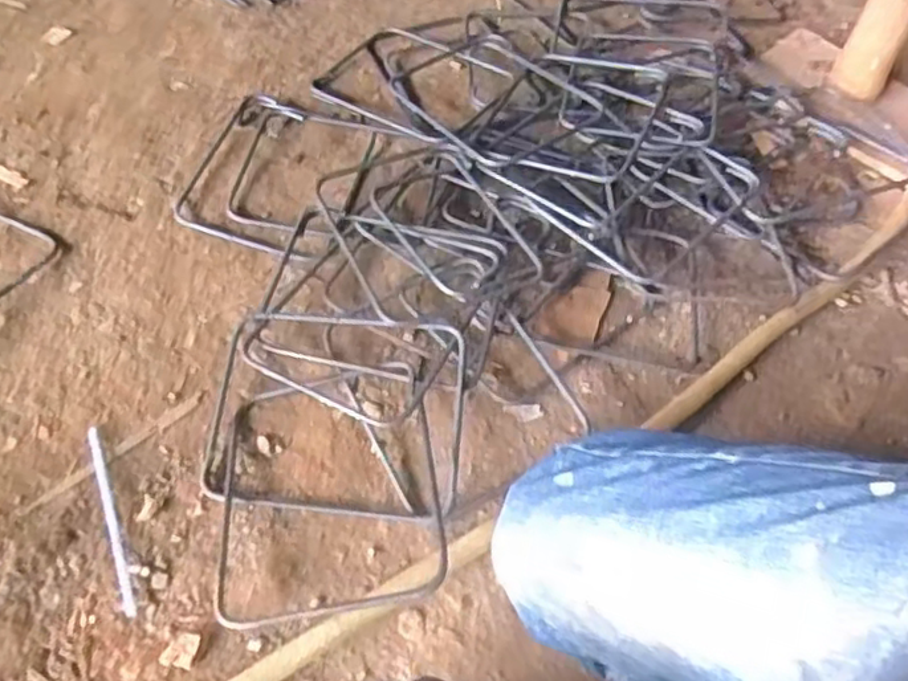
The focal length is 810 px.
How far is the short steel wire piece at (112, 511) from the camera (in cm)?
67.0
